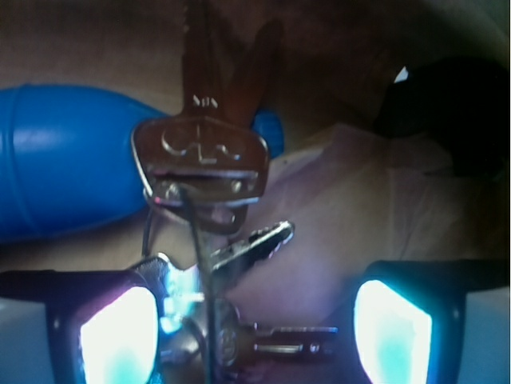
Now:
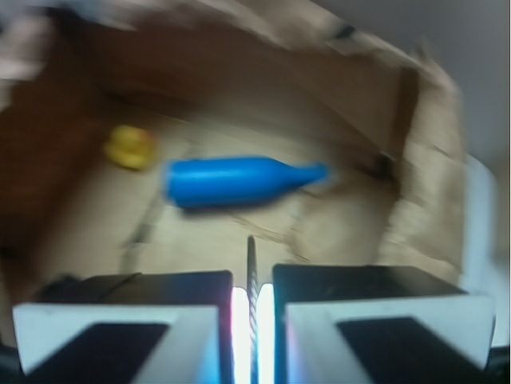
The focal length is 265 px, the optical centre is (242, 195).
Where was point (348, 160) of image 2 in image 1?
[300, 82]
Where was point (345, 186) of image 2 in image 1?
[303, 145]
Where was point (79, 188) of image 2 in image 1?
out of view
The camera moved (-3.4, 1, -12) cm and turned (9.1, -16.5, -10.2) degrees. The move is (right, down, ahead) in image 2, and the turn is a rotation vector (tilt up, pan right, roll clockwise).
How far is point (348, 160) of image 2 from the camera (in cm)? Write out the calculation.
In image 1: (300, 82)
Lens distortion: small
With the camera's turn undone = (300, 82) rotated by (-9.1, 16.5, 10.2) degrees = (400, 138)
Parallax in x = 400 - 348 = 52 px
Pixels from centre = 400 - 242 = 158 px
Depth = (focal length * move right - pixels from centre * move ahead) / parallax = (265 * (-3.4) - 158 * (-12)) / 52 = (-901 - (-1896)) / 52 = 995 / 52 = 19.1 cm
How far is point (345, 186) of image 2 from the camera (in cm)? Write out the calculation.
In image 1: (303, 145)
Lens distortion: small
With the camera's turn undone = (303, 145) rotated by (-9.1, 16.5, 10.2) degrees = (395, 204)
Parallax in x = 395 - 345 = 50 px
Pixels from centre = 395 - 242 = 153 px
Depth = (focal length * move right - pixels from centre * move ahead) / parallax = (265 * (-3.4) - 153 * (-12)) / 50 = (-901 - (-1836)) / 50 = 935 / 50 = 18.7 cm
